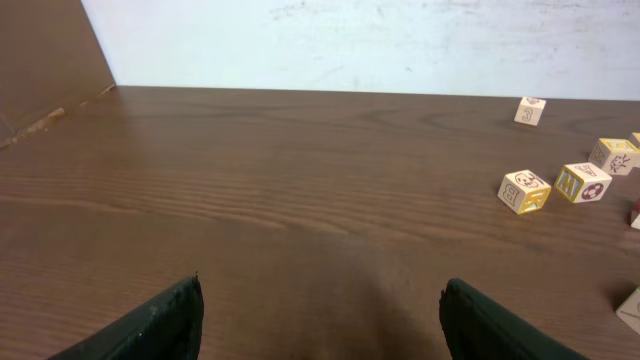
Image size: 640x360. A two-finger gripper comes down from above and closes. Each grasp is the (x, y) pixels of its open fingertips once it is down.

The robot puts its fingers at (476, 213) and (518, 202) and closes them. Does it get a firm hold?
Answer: No

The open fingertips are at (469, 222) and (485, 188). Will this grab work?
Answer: No

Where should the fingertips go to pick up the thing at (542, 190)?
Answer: [[483, 194], [557, 200]]

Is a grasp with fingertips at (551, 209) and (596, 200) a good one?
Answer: No

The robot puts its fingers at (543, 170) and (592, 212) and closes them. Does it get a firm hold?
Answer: Yes

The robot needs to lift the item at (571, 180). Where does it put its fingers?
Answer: [[541, 169], [621, 210]]

